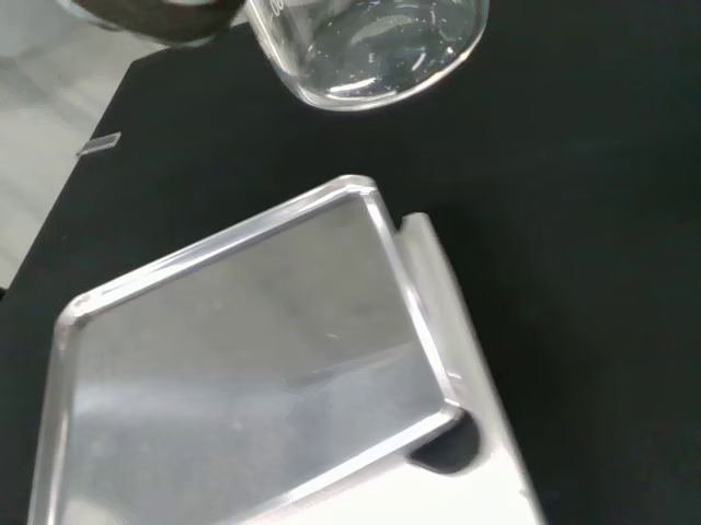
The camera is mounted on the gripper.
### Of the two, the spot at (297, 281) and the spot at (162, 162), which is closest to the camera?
The spot at (297, 281)

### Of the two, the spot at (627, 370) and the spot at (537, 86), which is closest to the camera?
The spot at (627, 370)

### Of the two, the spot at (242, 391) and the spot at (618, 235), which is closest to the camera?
The spot at (242, 391)

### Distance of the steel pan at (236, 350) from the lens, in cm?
31.9 centimetres

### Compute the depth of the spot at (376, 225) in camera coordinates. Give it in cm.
33.9 centimetres

